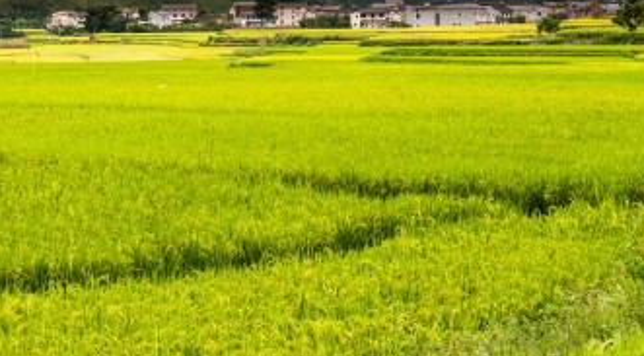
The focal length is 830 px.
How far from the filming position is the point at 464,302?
6854 millimetres

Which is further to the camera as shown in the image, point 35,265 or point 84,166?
point 84,166

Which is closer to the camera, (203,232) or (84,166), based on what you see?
(203,232)

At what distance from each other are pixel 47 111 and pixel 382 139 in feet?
32.6

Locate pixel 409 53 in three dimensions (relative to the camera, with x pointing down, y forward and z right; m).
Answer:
(-7.37, 48.44, 5.17)

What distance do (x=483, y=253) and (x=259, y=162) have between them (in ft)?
17.0

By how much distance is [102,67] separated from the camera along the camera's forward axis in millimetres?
39850

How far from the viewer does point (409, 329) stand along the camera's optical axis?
632 centimetres

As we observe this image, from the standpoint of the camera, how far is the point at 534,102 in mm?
20615

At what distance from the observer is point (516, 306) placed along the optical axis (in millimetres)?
6779

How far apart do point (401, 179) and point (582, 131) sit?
5.40 m

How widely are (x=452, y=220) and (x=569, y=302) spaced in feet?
10.1

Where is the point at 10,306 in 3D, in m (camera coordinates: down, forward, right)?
(0.99, 6.69, -2.45)

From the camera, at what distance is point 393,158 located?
498 inches

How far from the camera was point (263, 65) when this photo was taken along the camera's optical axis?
40.3 m

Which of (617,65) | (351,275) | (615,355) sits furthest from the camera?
(617,65)

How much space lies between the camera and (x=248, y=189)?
35.8ft

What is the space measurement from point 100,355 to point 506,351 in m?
2.77

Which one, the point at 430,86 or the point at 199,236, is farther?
the point at 430,86

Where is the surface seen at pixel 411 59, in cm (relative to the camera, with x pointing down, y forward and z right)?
(-651, 4489, 489)

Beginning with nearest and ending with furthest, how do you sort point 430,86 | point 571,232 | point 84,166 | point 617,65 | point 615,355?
point 615,355, point 571,232, point 84,166, point 430,86, point 617,65

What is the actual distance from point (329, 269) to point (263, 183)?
375cm

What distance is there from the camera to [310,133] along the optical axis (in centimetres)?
1556
